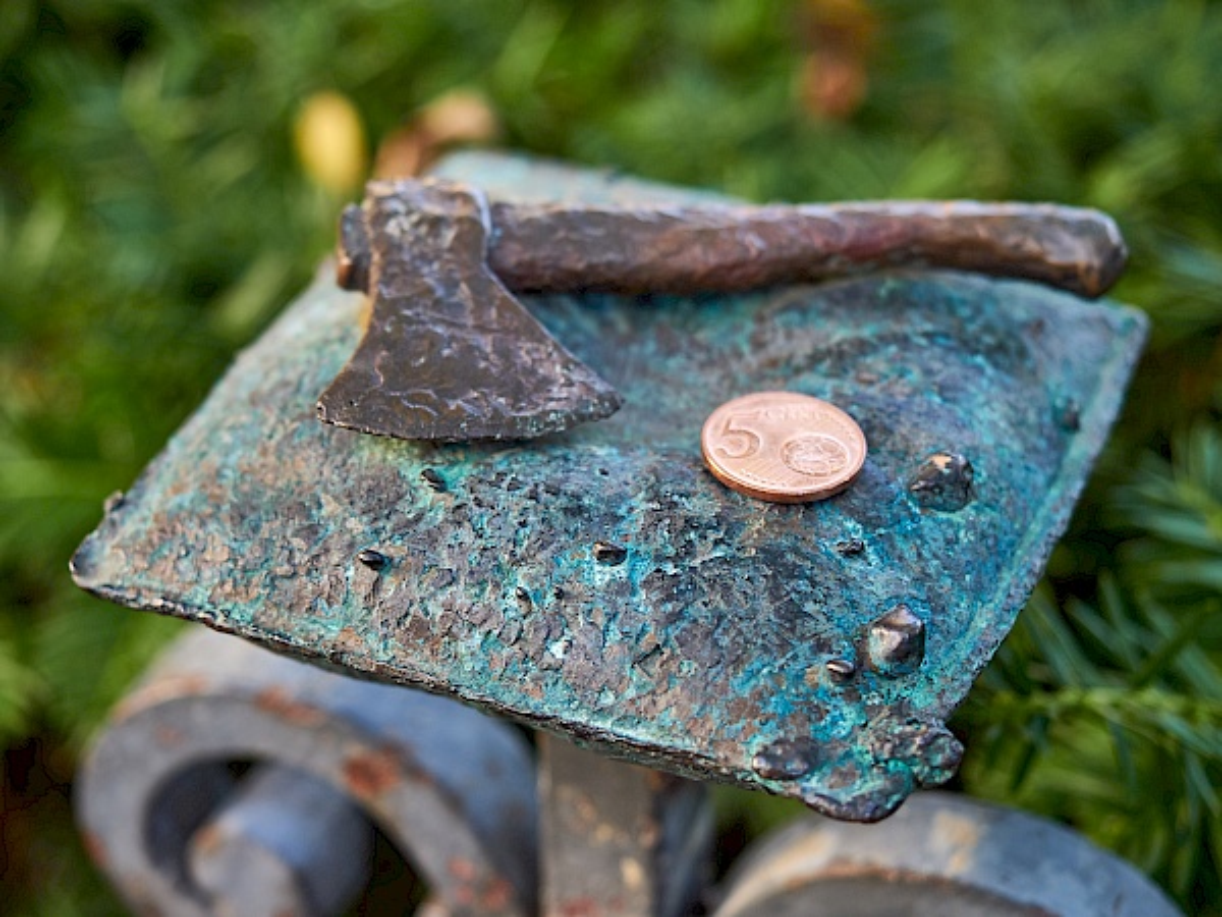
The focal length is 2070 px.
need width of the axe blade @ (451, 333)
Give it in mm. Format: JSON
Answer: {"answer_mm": 37}
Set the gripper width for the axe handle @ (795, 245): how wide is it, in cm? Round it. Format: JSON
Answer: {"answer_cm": 1}
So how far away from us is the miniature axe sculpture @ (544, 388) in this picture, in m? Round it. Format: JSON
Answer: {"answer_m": 0.27}
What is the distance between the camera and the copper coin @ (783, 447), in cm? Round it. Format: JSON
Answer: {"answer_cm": 26}
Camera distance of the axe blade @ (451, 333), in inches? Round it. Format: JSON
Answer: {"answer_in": 11}
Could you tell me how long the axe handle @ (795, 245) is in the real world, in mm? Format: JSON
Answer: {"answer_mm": 89}
